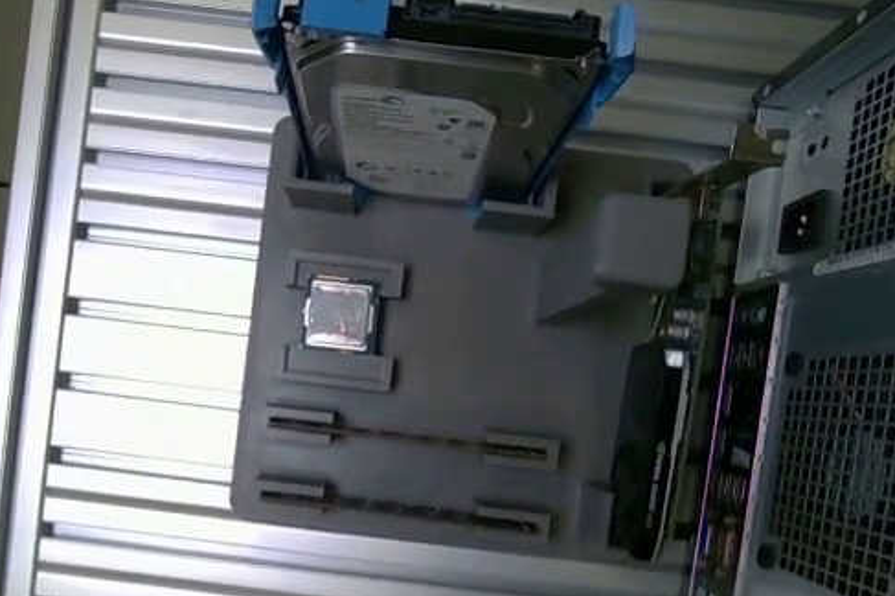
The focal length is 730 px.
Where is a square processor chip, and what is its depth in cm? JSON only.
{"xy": [339, 308], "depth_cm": 35.8}
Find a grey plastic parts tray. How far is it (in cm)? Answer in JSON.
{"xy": [432, 387], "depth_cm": 36.9}
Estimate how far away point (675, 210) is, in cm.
23.1
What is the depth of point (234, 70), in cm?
37.5
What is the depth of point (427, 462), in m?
0.370
